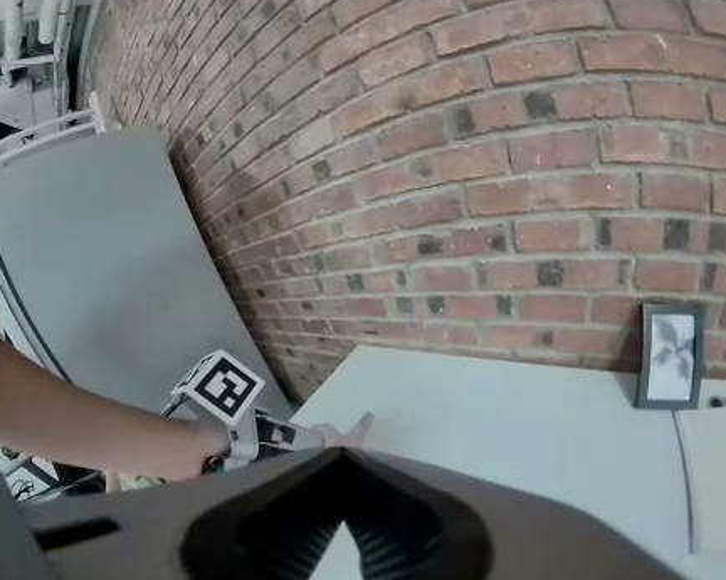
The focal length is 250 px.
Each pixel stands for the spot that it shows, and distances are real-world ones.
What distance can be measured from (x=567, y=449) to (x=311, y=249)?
58.8 centimetres

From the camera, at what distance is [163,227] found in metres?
0.570

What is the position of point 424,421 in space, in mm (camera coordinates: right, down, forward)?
(102, 211, 373)

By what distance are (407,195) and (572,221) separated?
248mm

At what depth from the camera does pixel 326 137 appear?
0.427 m

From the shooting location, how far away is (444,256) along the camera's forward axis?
0.425 m

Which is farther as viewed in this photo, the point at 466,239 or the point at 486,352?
the point at 486,352

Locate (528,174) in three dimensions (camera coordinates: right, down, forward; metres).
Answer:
(0.224, -0.163, 0.307)

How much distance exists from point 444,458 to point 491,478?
0.071m

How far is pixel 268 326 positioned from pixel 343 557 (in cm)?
71.3

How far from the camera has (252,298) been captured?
0.791m

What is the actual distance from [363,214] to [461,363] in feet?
1.119

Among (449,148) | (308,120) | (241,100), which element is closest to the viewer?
(449,148)

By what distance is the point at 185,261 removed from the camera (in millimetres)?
618

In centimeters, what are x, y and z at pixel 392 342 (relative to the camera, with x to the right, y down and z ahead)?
(6.8, 11.9, 57.0)

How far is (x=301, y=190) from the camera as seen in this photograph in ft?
1.667

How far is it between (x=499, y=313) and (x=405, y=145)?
315mm

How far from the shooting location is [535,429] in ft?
0.965

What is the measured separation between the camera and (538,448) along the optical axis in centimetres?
26.8

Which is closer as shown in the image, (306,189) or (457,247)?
(457,247)

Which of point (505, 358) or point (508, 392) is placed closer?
point (508, 392)

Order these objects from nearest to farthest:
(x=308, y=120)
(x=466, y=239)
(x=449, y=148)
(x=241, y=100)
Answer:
(x=449, y=148) < (x=466, y=239) < (x=308, y=120) < (x=241, y=100)

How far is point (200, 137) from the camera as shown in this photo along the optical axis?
0.574m
